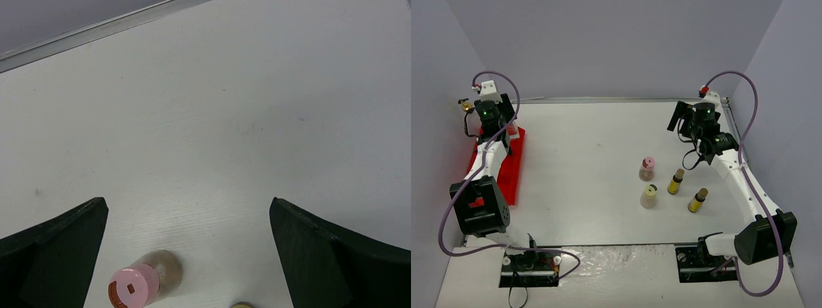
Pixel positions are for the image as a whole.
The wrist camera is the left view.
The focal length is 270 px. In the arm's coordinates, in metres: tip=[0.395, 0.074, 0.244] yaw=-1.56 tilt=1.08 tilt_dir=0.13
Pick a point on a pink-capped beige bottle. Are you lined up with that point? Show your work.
Pink-capped beige bottle: pixel (137, 286)
Spot straight below the gripper: (230, 216)
Error right in the image ≈ -0.090 m
Error up in the image ≈ -0.075 m
Image right, in the arm's axes = (cos(yaw), sin(yaw)) = (cos(-1.56), sin(-1.56)) = (0.011, -1.000)
Image up, in the arm's axes = (-sin(yaw), cos(yaw)) = (1.000, 0.011)
Move = error right × image right + error up × image up = -0.090 × (0.011, -1.000) + (-0.075) × (1.000, 0.011) = (-0.076, 0.089) m
Target = tip + move = (0.395, 0.074) + (-0.076, 0.089) = (0.319, 0.163) m
Length of the move = √((-0.076)² + 0.089²) = 0.117 m
Lined up (within 0.02 m)? 0.117 ≥ 0.02, so no
